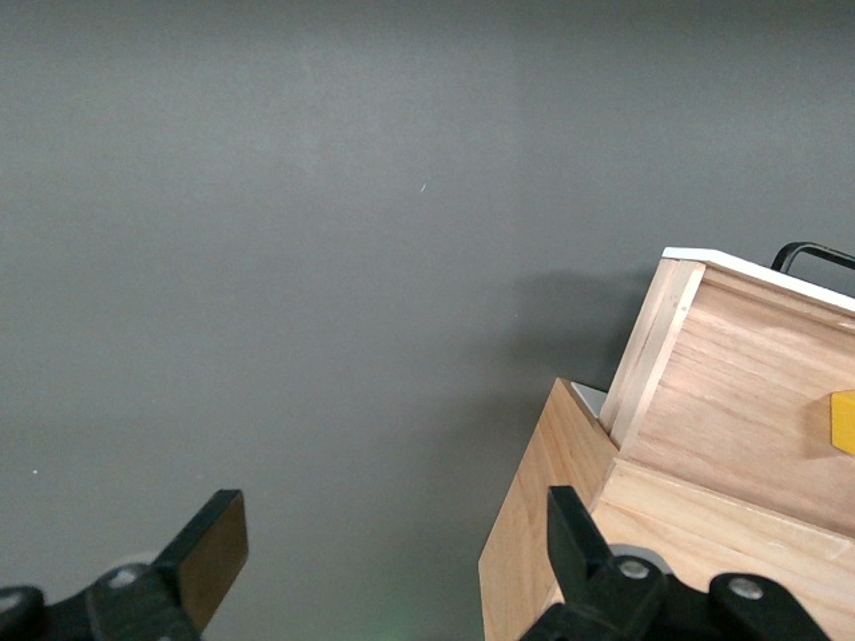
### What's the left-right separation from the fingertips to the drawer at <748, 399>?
For the drawer at <748, 399>: 291 mm to the right.

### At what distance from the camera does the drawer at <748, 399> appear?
The drawer at <748, 399> sits about 455 mm away.

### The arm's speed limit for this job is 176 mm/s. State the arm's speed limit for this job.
The arm's speed limit is 176 mm/s.

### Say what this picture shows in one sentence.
The picture shows a gripper's two black fingers near a wooden drawer unit on a grey surface, with part of a yellow block in the drawer.

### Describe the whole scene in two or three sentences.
A light wooden box with an open drawer stands on a plain grey surface at the right of the view. A yellow block sits partly in view inside the drawer, and a black handle is attached to its white front. Two black gripper fingers reach in from the bottom of the picture.

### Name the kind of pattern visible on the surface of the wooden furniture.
Wood grain lines

